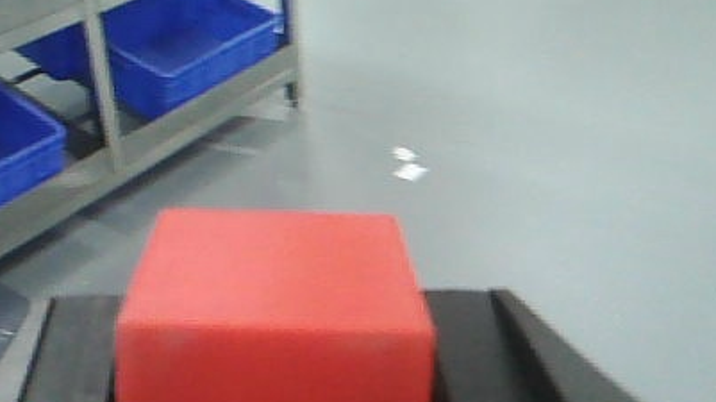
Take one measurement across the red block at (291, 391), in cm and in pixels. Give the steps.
Physical span ≈ 3.1 cm
Edges: (116, 391), (431, 391)
Span in pixels = 431 − 116 = 315 px
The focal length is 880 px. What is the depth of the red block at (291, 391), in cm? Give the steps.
Distance from the camera = focal length × physical span / span in pixels = 880 × 3.1 / 315 = 8.7 cm
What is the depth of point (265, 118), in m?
2.304
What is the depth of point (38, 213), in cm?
177.5
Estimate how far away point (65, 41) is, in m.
2.035
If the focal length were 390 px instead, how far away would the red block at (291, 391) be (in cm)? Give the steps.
Distance from the camera = focal length × physical span / span in pixels = 390 × 3.1 / 315 = 3.8 cm
